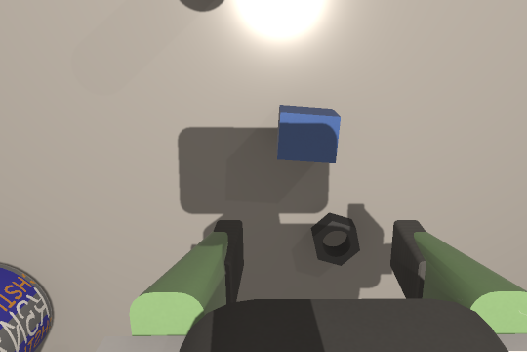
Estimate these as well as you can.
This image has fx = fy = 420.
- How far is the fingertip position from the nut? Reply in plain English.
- The fingertips are 11.8 cm from the nut.
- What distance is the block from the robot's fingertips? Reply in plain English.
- 7.9 cm.
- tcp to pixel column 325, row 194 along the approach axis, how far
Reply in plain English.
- 10.9 cm forward.
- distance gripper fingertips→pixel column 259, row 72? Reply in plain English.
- My estimate: 12.2 cm.
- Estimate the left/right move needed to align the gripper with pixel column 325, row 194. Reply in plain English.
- Maybe 1.2 cm to the right.
